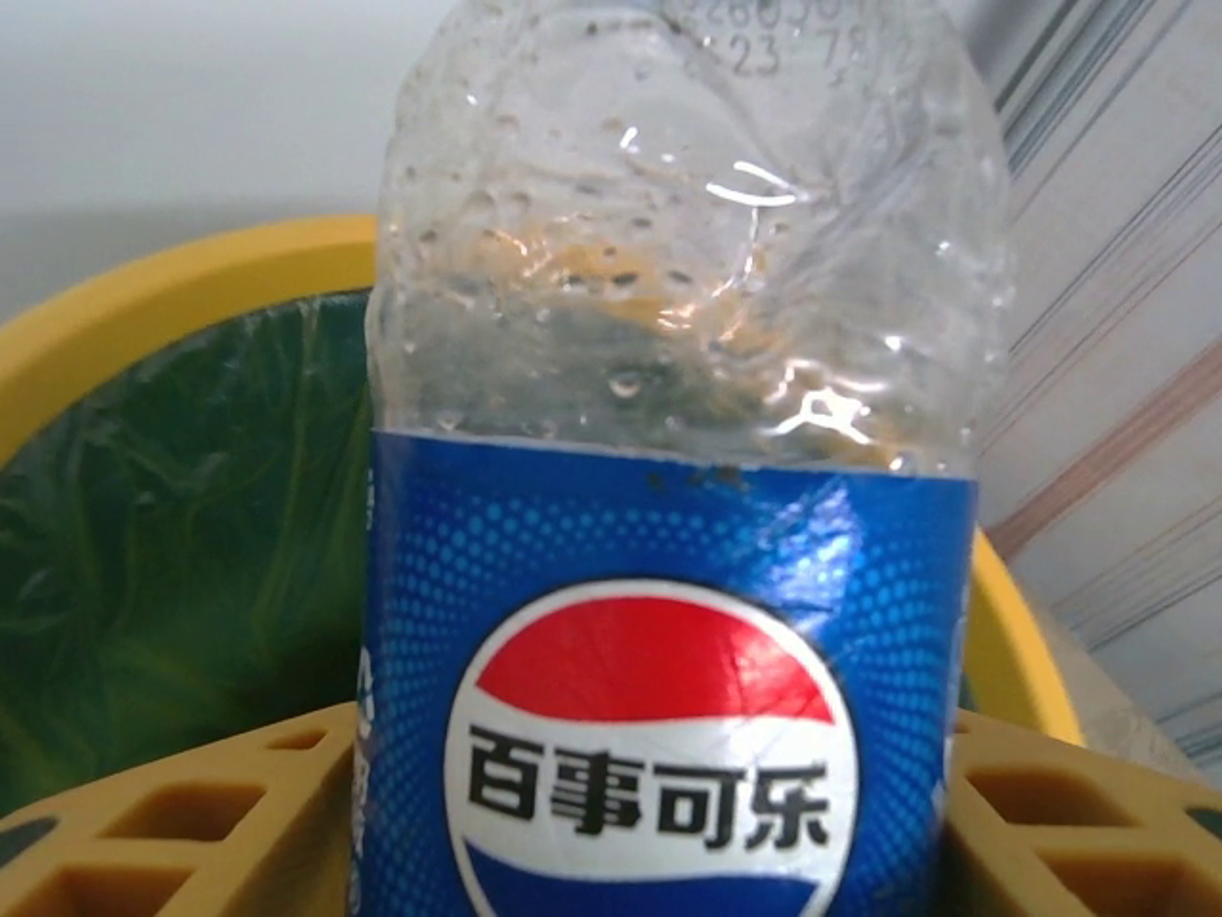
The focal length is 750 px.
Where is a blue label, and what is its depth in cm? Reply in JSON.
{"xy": [652, 688], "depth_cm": 5.2}
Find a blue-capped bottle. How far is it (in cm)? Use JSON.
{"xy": [690, 300], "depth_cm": 6.6}
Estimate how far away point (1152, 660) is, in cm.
63.9
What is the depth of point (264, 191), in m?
0.404
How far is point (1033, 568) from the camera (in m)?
0.703
